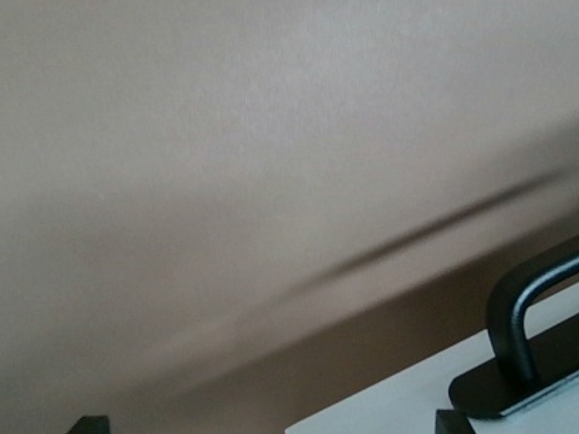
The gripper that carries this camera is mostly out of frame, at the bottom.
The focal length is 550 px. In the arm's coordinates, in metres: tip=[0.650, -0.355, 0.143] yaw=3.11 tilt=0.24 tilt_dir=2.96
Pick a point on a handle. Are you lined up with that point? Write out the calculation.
Handle: at (515, 291)
Where the gripper would land: (230, 297)
Error right in the image ≈ 0.081 m
Error up in the image ≈ 0.033 m
Image right, in the arm's axes = (cos(yaw), sin(yaw)) = (cos(3.11), sin(3.11)) = (-1.000, 0.032)
Image up, in the arm's axes = (-sin(yaw), cos(yaw)) = (-0.032, -1.000)
Move = error right × image right + error up × image up = 0.081 × (-1.000, 0.032) + 0.033 × (-0.032, -1.000) = (-0.082, -0.030) m
Goal = tip + move = (0.650, -0.355) + (-0.082, -0.030) = (0.568, -0.385) m
Length of the move = √((-0.082)² + (-0.030)²) = 0.087 m
Lined up (within 0.02 m)? 0.087 ≥ 0.02, so no
